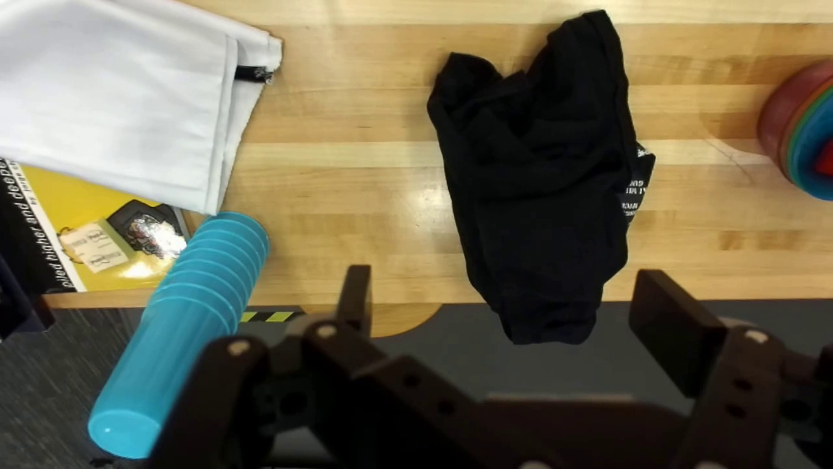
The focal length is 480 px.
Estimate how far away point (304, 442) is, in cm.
225.2
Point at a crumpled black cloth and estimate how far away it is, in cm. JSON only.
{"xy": [540, 196], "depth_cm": 35.7}
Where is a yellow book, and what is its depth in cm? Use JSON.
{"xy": [111, 234], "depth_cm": 48.7}
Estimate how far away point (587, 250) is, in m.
0.398
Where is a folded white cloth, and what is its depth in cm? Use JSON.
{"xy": [123, 91], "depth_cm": 39.8}
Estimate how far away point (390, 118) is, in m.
0.446
